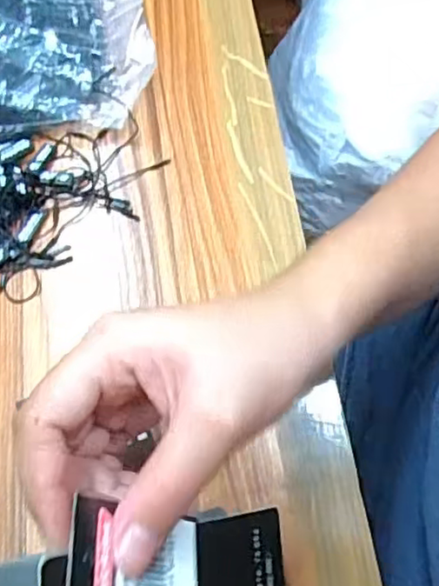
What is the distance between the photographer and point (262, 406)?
0.694 ft

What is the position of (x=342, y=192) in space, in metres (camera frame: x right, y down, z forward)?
(0.190, -0.161, 0.999)

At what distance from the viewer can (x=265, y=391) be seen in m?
0.21

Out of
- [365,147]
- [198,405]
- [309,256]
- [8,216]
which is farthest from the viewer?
[365,147]

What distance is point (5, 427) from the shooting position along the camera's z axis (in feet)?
1.03

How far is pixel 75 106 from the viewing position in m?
0.37

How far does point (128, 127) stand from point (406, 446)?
0.26m

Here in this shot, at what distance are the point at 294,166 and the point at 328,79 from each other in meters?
0.14

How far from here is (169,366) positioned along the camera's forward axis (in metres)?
0.21

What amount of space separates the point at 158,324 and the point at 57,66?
239 millimetres

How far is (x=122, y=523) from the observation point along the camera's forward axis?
0.639 feet

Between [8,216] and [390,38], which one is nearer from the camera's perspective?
[8,216]

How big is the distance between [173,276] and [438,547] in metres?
0.18

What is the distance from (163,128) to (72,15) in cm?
10.2

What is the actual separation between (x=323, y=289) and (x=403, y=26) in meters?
0.87

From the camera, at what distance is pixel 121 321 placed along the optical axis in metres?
0.21

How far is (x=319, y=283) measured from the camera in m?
0.24

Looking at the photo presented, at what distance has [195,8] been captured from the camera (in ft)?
1.41

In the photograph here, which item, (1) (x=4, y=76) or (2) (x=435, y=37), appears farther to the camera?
(2) (x=435, y=37)

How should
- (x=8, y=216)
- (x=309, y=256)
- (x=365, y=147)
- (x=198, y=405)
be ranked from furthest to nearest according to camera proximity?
(x=365, y=147), (x=8, y=216), (x=309, y=256), (x=198, y=405)

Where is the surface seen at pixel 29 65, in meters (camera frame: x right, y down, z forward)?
(-0.121, -0.145, 0.371)

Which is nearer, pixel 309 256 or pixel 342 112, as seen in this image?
pixel 309 256

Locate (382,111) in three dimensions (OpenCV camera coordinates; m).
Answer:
(0.240, -0.275, 0.952)
